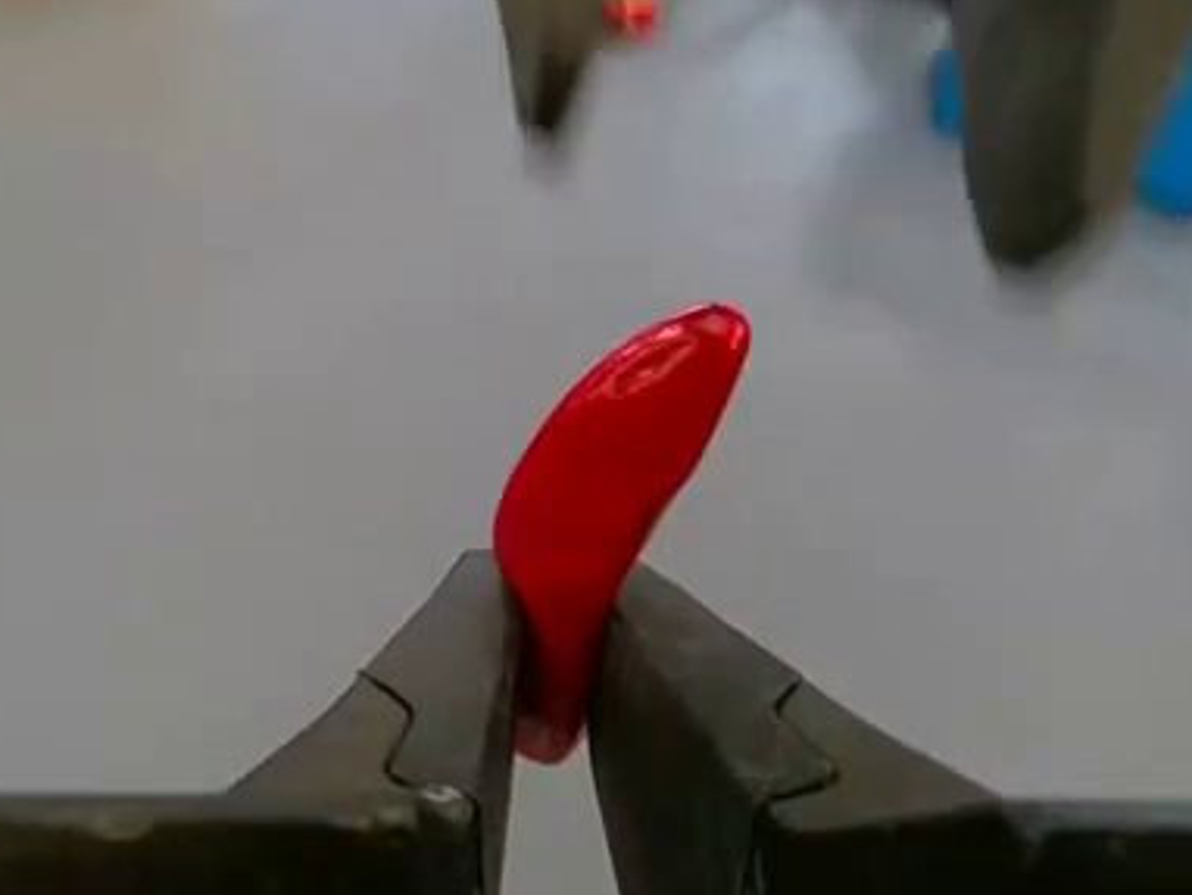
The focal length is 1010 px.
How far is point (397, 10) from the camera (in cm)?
44.1
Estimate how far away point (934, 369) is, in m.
0.357
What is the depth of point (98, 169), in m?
0.353
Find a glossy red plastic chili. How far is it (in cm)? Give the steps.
Position in the image: (616, 447)
Edge pixels: (509, 479), (643, 538)
Size in the image = √((643 − 509)² + (538 − 479)²) = 146 px
Physical size ≈ 1.3 cm
Distance from the camera = focal length × physical size / size in the image = 1010 × 1.3 / 146 = 9.0 cm
